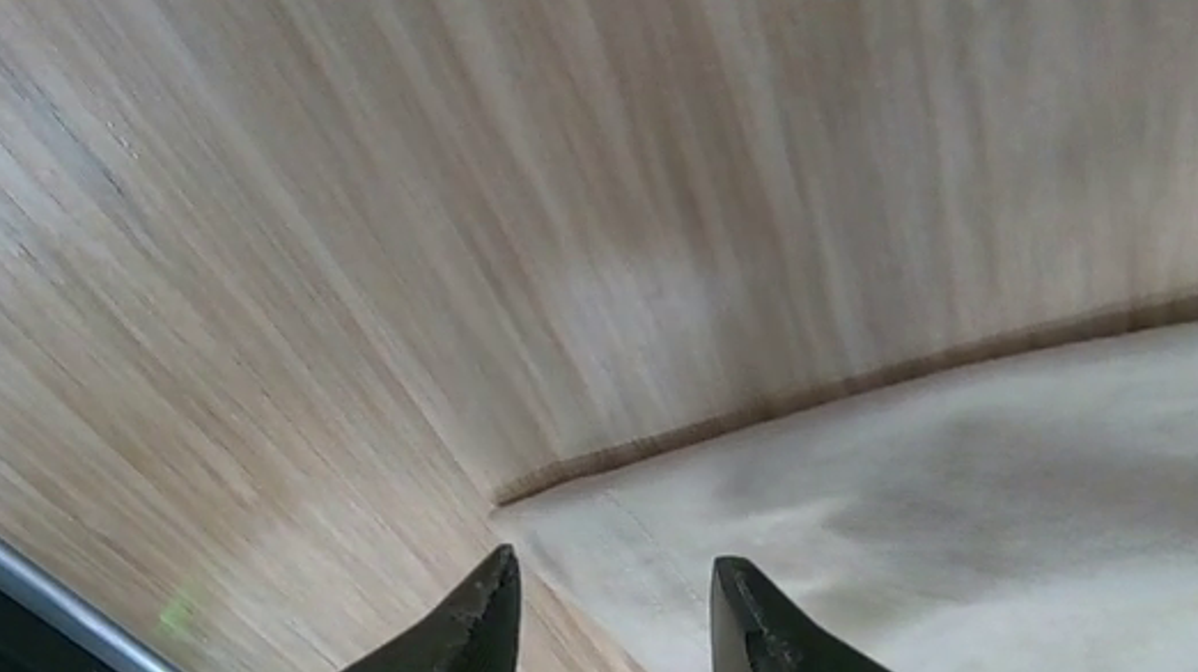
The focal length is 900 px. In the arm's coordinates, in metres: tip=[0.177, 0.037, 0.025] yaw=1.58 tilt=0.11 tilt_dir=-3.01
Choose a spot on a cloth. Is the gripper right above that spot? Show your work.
Cloth: at (1134, 512)
Going straight down, the gripper lands at: (621, 508)
Error right in the image ~ 0.088 m
Error up in the image ~ 0.005 m
Image right, in the arm's axes = (cos(yaw), sin(yaw)) = (cos(1.58), sin(1.58)) = (-0.009, 1.000)
Image up, in the arm's axes = (-sin(yaw), cos(yaw)) = (-1.000, -0.009)
Move = error right * image right + error up * image up = 0.088 * (-0.009, 1.000) + 0.005 * (-1.000, -0.009) = (-0.006, 0.088) m
Target = tip + move = (0.177, 0.037) + (-0.006, 0.088) = (0.171, 0.125) m
Length of the move = sqrt((-0.006)**2 + 0.088**2) = 0.088 m
Lined up (within 0.02 m)? 0.088 >= 0.02, so no
